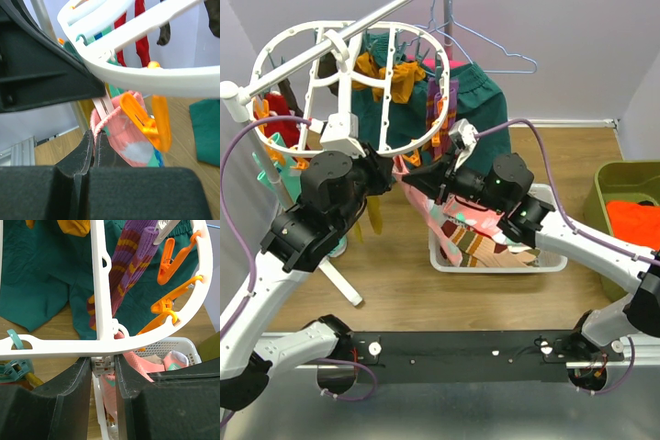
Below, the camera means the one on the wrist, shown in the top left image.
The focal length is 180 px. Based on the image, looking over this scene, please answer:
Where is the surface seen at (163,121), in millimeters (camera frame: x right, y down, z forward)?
(34, 7, 114)

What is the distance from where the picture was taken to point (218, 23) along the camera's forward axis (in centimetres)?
36.5

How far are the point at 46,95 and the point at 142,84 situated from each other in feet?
0.25

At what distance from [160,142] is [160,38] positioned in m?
0.37

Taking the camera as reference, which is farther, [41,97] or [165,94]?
[41,97]

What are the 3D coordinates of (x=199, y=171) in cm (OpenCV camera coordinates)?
(22.7, 15.8, 45.9)

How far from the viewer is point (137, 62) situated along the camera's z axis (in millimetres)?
674

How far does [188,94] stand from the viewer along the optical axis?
85mm

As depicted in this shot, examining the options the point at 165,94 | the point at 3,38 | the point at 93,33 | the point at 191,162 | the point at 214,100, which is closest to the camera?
the point at 165,94

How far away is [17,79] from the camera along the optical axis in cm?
12.5

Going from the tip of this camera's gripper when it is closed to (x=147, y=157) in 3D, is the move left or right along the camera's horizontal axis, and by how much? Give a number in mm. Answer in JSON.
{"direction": "right", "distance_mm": 46}

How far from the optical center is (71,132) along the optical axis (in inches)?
26.66

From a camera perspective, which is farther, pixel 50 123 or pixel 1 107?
pixel 50 123

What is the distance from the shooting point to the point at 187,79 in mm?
81

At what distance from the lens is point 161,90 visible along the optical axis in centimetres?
9.2

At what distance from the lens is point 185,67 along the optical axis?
0.79 meters

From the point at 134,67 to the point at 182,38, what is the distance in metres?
0.22

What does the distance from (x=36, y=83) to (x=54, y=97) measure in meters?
0.02

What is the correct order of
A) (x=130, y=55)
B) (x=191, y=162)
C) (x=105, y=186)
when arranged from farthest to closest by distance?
1. (x=130, y=55)
2. (x=191, y=162)
3. (x=105, y=186)

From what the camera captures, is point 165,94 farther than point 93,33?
No

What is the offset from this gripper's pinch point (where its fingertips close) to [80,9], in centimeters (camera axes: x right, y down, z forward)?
(-2.3, -13.9, 6.2)

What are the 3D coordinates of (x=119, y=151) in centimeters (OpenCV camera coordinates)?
(0.7, 3.5, 15.3)

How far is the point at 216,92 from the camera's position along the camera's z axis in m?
0.08

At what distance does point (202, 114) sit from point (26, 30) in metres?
0.58

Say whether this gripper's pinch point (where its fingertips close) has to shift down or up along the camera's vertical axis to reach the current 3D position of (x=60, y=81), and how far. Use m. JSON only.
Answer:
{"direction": "up", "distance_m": 0.042}

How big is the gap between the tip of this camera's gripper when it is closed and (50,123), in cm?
58.7

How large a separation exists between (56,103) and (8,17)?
2.57 inches
